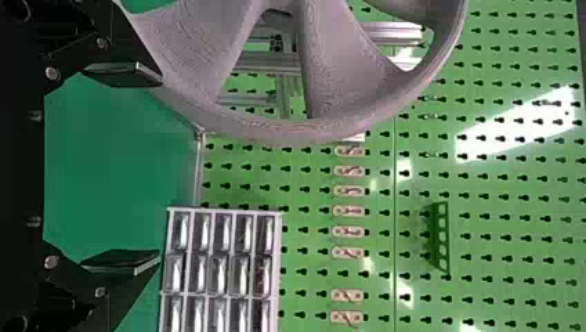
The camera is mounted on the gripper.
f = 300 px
[INFO] how much farther the spot at pixel (521, 220) is than the spot at pixel (159, 235) (mm): 161
[INFO] the spot at pixel (496, 140) depth (mm): 760
[INFO] nearer the camera, the spot at pixel (456, 292) or the spot at pixel (198, 17): spot at pixel (198, 17)
[INFO] farther one between the spot at pixel (129, 109) and the spot at pixel (355, 76): spot at pixel (129, 109)
[INFO] dist the spot at pixel (198, 17) to the spot at pixel (129, 109) (mm): 315
